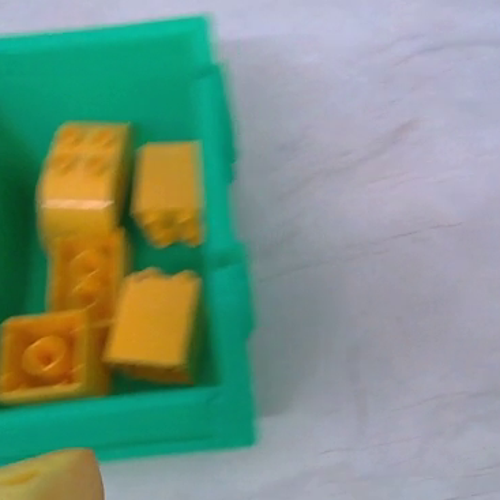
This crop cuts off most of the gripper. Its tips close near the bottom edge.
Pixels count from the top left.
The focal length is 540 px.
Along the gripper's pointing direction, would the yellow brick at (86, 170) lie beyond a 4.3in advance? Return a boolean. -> True
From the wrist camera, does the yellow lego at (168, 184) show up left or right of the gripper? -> Left.
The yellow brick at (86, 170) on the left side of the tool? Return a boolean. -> True
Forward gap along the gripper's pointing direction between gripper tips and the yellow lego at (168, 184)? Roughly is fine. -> 18cm.
